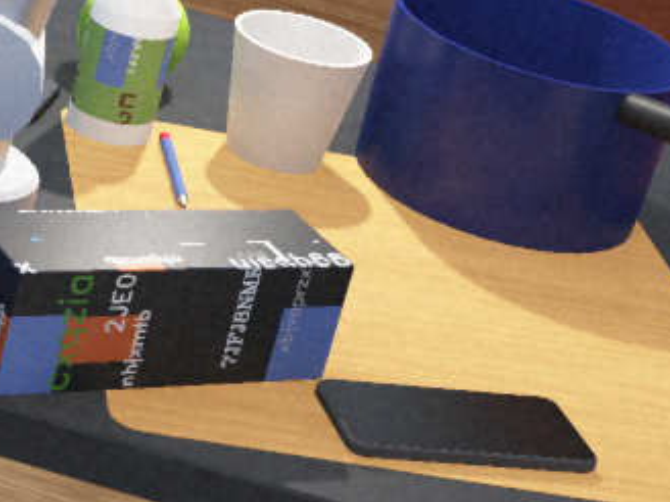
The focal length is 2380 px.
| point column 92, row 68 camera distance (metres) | 1.5 |
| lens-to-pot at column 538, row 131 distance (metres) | 1.5 |
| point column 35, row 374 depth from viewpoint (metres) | 1.2 |
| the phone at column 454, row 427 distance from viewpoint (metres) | 1.3 |
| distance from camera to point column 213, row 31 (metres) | 1.8 |
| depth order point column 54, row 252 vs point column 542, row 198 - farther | point column 542, row 198 |
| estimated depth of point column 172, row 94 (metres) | 1.6 |
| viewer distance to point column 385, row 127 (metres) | 1.6 |
